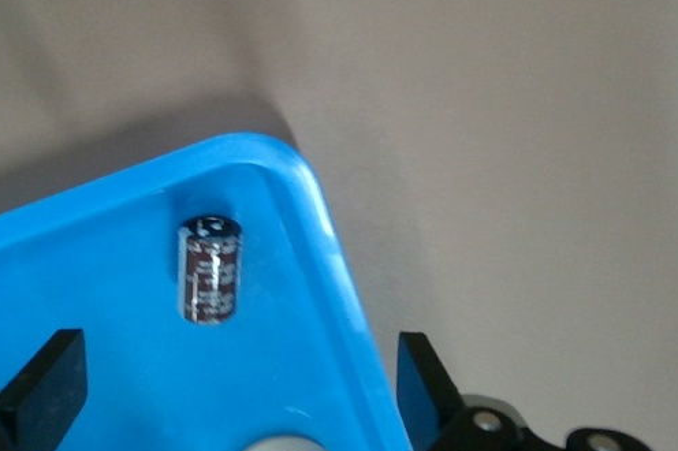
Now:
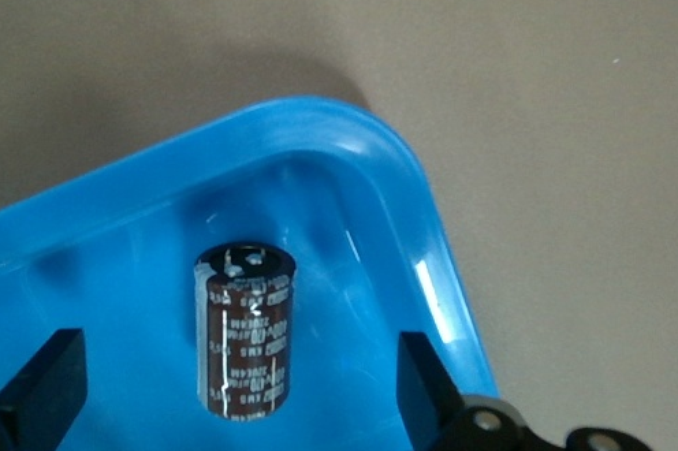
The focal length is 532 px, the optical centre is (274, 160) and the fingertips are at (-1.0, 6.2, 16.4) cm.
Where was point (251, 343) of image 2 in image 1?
[212, 276]
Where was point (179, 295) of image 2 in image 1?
[167, 246]
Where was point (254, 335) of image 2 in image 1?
[214, 271]
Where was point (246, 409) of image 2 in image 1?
[208, 317]
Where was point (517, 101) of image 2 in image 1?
[388, 131]
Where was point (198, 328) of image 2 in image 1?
[180, 266]
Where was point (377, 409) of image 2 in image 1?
[298, 329]
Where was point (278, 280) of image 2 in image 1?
[229, 239]
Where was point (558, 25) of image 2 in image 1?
[414, 84]
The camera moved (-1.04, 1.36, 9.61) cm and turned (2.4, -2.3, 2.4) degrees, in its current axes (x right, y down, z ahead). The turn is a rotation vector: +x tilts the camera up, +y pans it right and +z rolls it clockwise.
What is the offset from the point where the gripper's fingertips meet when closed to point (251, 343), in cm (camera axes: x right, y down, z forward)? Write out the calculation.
Same point in image 1: (212, 276)
Lens distortion: small
Corrected for the turn = (212, 276) rotated by (-2.4, 2.3, -2.4) degrees = (238, 301)
Disparity in y = 301 - 343 = -42 px
Pixels from centre = 301 - 160 = 141 px
Depth = (focal length · move down - pixels from centre · move ahead) / disparity = (532 · 1.36 - 141 · 9.61) / (-42) = (723.52 - 1355.01) / (-42) = -631.49 / (-42) = 15.0 cm
Right of the camera = (x - centre x) · depth / focal length = (251 - 274) · 15.0 / 532 = -0.6 cm
Down from the camera = (y - centre y) · depth / focal length = (343 - 160) · 15.0 / 532 = 5.2 cm
From the fingertips = (right, down, depth) - fingertips = (-0.6, 5.2, 15.0) - (-1.0, 6.2, 16.4) = (0.4, -1.0, -1.4) cm
Would the fingertips close on that exact spot? maybe
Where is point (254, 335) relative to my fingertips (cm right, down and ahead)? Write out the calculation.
Same point in image 1: (214, 271)
Lens distortion: small
Corrected for the turn = (214, 271) rotated by (-2.4, 2.3, -2.4) degrees = (240, 296)
Disparity in y = 296 - 335 = -39 px
Pixels from centre = 296 - 160 = 136 px
Depth = (focal length · move down - pixels from centre · move ahead) / disparity = (532 · 1.36 - 136 · 9.61) / (-39) = (723.52 - 1306.96) / (-39) = -583.44 / (-39) = 15.0 cm
Right of the camera = (x - centre x) · depth / focal length = (254 - 274) · 15.0 / 532 = -0.6 cm
Down from the camera = (y - centre y) · depth / focal length = (335 - 160) · 15.0 / 532 = 4.9 cm
From the fingertips = (right, down, depth) - fingertips = (-0.6, 4.9, 15.0) - (-1.0, 6.2, 16.4) = (0.4, -1.3, -1.4) cm
Would the fingertips close on that exact spot? maybe
